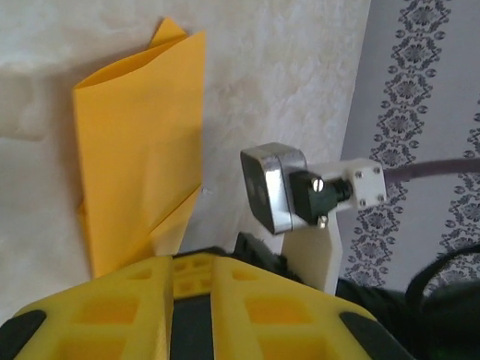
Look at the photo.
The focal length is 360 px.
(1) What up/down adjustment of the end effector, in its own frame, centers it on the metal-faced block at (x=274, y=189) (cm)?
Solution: You'd move 2.6 centimeters down.
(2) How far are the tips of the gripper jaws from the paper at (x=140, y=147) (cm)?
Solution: That's about 9.3 centimeters.
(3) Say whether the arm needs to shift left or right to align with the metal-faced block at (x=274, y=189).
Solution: From what I can see, right.
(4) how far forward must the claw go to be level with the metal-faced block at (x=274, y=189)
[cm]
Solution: Still 7.9 centimeters.
